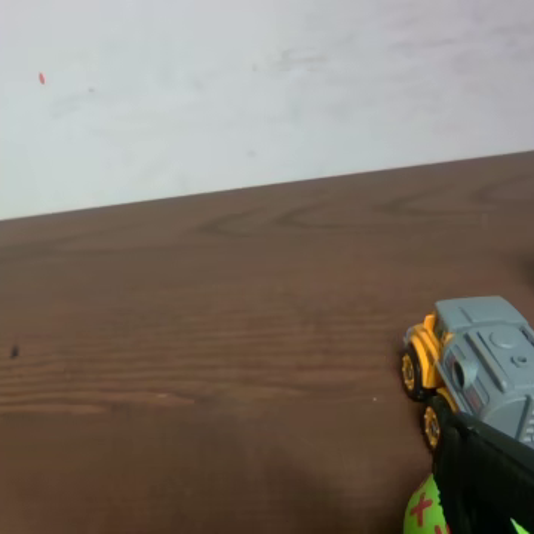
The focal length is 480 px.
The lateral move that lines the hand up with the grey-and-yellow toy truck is 0.14 metres right.
